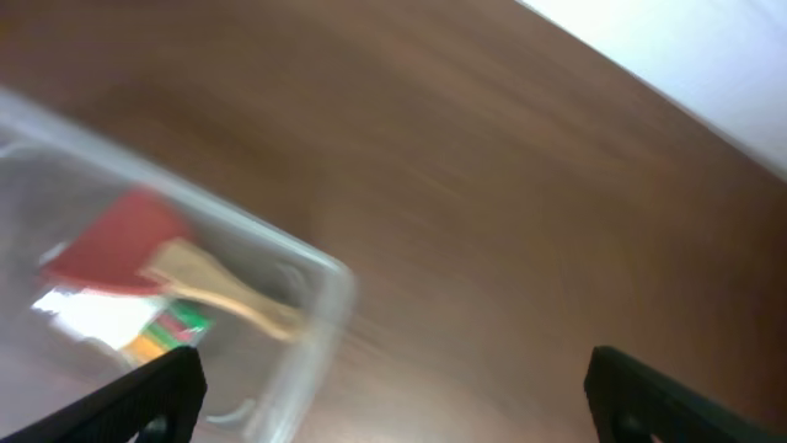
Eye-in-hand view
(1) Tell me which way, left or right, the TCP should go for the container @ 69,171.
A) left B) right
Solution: A
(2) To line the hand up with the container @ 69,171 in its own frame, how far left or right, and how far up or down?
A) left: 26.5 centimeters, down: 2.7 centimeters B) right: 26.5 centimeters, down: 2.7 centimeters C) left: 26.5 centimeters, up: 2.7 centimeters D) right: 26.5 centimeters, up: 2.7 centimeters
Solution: A
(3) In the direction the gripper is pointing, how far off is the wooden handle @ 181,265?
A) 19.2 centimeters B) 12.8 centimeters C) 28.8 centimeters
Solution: A
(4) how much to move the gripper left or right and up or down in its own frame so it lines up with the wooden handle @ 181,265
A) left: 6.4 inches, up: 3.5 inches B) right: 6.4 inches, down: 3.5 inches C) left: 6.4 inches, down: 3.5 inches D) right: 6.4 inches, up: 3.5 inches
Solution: C
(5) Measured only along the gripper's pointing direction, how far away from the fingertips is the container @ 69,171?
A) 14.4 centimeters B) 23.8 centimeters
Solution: B
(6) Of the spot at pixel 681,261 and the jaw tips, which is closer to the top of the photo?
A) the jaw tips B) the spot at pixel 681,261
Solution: B
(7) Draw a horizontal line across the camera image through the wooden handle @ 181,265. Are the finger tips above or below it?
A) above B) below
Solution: B
